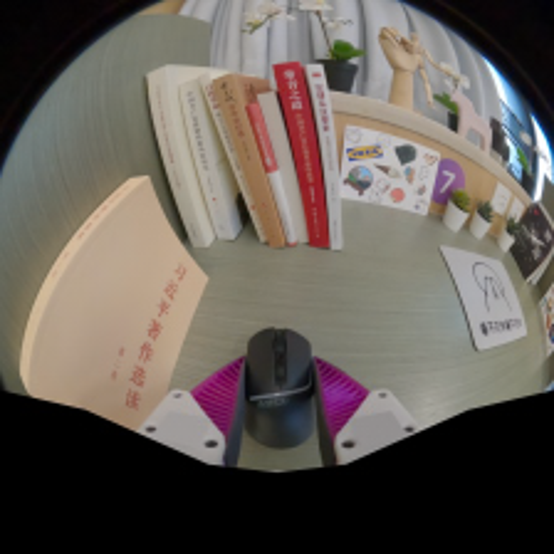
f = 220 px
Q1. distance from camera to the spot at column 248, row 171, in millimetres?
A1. It's roughly 214 mm from the lens.

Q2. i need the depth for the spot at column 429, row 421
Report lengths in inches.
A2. About 5.4 in.

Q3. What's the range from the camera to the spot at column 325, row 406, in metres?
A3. Its depth is about 0.090 m.

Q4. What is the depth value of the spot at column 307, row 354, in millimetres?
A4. Roughly 143 mm.

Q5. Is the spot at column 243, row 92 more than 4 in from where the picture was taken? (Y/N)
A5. Y

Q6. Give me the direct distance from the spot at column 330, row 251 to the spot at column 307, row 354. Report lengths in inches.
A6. I get 7.1 in.

